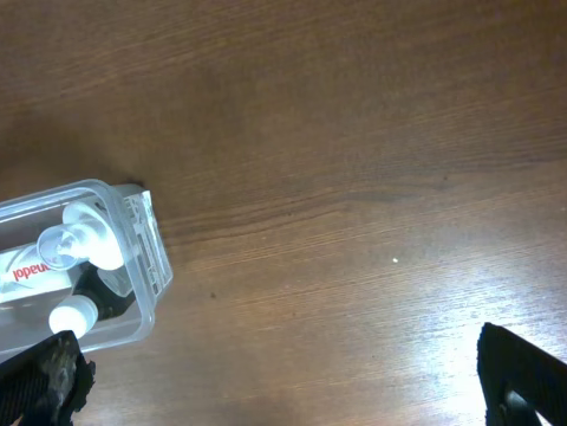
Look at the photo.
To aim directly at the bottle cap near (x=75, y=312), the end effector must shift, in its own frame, down.
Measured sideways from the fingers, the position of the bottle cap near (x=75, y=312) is 144 millimetres to the left.
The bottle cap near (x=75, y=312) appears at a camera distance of 287 millimetres.
